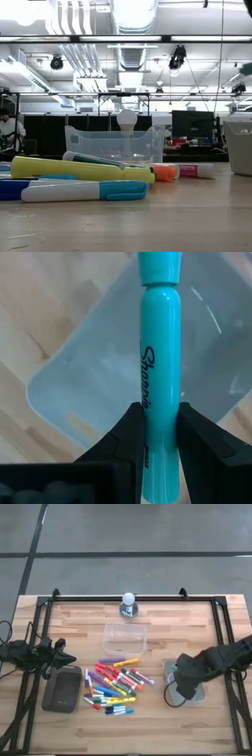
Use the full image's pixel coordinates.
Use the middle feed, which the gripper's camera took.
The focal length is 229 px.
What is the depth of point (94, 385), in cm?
25.6
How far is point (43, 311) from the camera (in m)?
0.235
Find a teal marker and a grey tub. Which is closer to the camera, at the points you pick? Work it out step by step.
Teal marker: pixel (156, 357), depth ≈ 8.8 cm
Grey tub: pixel (238, 335), depth ≈ 23.8 cm
Depths: 8.8 < 23.8
Answer: teal marker
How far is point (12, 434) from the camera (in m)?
0.274
